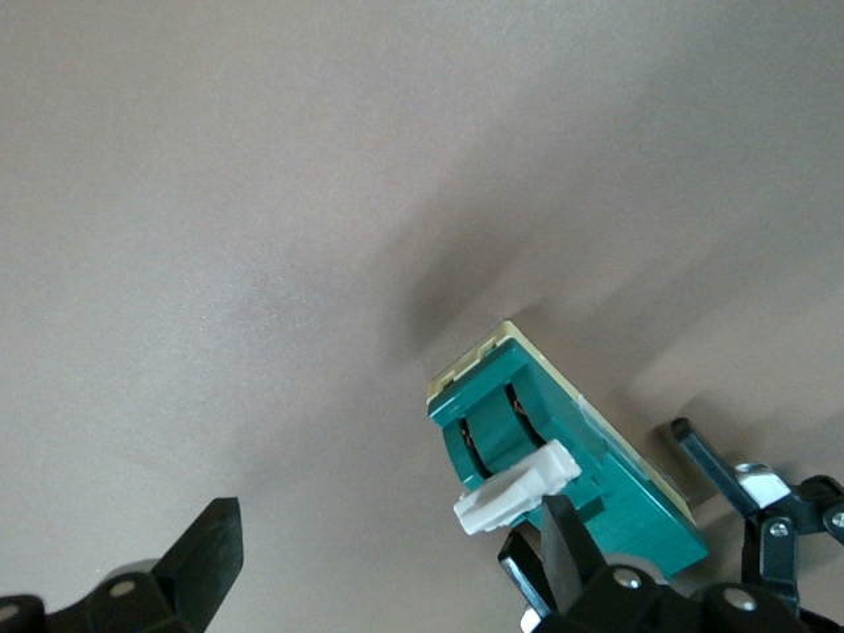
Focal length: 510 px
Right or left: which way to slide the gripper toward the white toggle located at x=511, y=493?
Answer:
right
